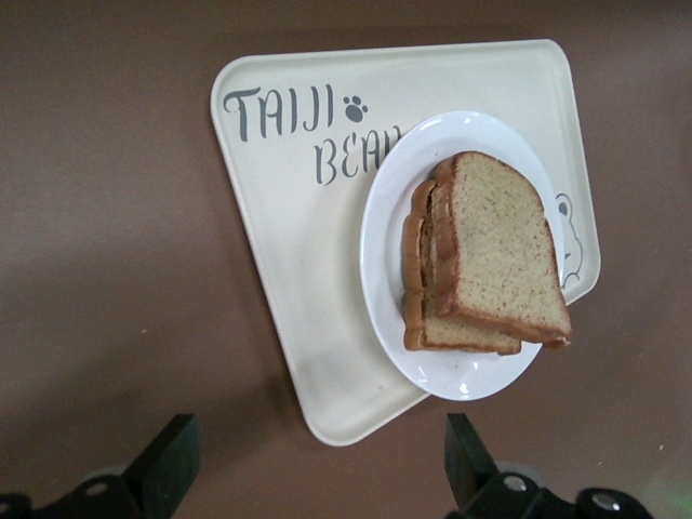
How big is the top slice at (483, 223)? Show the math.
Real size ≈ 13.5 cm
Endpoints: (468, 151), (507, 333)
Size in pixels = sqrt((507 - 468)^2 + (333 - 151)^2) = 186 px
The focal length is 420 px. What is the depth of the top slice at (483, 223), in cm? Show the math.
Distance from the camera = focal length * real size / size in pixels = 420 * 13.5 / 186 = 30.5 cm
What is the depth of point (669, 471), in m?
0.576
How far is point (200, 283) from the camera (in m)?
0.249
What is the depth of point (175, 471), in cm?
13.1
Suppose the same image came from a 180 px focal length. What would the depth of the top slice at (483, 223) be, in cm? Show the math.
Distance from the camera = focal length * real size / size in pixels = 180 * 13.5 / 186 = 13.1 cm
